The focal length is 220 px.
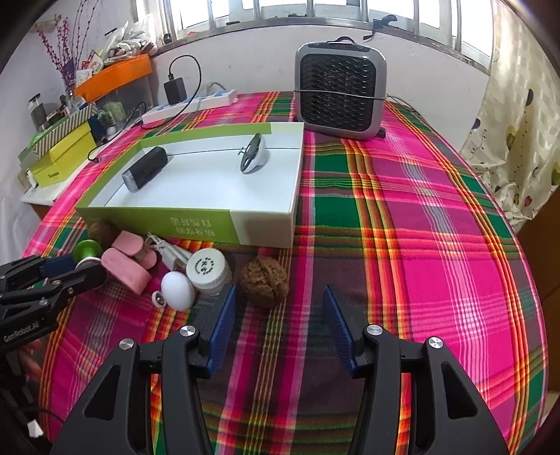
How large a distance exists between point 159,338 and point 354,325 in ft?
0.38

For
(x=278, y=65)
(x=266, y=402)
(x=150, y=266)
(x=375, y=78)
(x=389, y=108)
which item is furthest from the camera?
(x=278, y=65)

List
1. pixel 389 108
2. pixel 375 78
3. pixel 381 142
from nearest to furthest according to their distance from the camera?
pixel 375 78
pixel 381 142
pixel 389 108

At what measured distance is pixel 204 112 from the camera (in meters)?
0.40

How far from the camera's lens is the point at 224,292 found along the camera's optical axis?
10.6cm

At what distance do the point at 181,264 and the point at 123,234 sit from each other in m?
0.07

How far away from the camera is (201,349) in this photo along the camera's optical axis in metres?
0.07

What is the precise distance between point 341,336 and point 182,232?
130mm

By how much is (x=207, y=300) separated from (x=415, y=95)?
65.5 cm

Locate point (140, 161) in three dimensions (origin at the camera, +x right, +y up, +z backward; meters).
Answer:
(-0.169, 0.089, -0.213)

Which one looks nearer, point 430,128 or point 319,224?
point 319,224

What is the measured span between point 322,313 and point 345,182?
0.13 m

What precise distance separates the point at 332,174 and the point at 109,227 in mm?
223

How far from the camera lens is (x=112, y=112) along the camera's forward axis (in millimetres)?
416

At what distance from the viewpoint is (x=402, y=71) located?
36.7 cm

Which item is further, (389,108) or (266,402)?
(389,108)

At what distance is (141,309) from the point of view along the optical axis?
0.412 ft

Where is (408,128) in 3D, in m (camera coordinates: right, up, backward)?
(0.233, 0.190, -0.301)

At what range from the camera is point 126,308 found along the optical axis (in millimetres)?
126

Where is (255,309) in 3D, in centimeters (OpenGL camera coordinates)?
(-1.4, -4.6, -12.5)

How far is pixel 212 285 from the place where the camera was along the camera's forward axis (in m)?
0.12

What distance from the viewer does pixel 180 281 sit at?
11.7 cm

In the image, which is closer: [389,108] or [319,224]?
[319,224]
